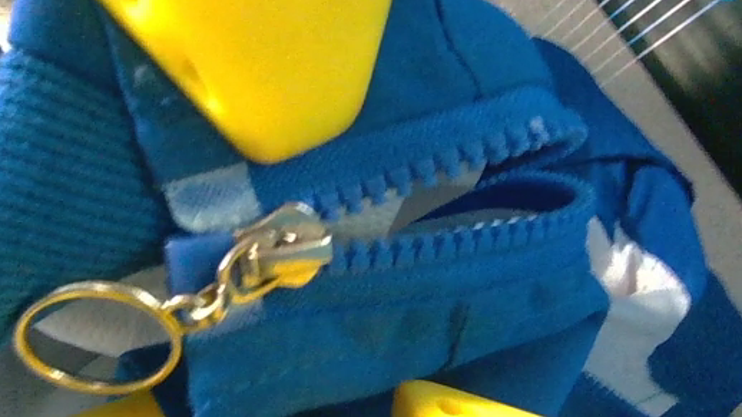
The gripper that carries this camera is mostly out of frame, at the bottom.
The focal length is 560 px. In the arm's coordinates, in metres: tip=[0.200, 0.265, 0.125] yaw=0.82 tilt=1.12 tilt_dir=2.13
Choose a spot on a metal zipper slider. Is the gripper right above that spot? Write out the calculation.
Metal zipper slider: pixel (280, 247)
Spot straight below the gripper: (296, 410)
Error right in the image ≈ -0.019 m
Error up in the image ≈ 0.010 m
Image right, in the arm's axes = (cos(yaw), sin(yaw)) = (cos(0.82), sin(0.82)) = (0.682, 0.731)
Image up, in the arm's axes = (-sin(yaw), cos(yaw)) = (-0.731, 0.682)
Move = error right · image right + error up · image up = -0.019 · (0.682, 0.731) + 0.010 · (-0.731, 0.682) = (-0.020, -0.007) m
Goal = tip + move = (0.200, 0.265) + (-0.020, -0.007) = (0.180, 0.258) m
Length of the move = √((-0.020)² + (-0.007)²) = 0.021 m
Lined up (within 0.02 m)? 0.021 ≥ 0.02, so no
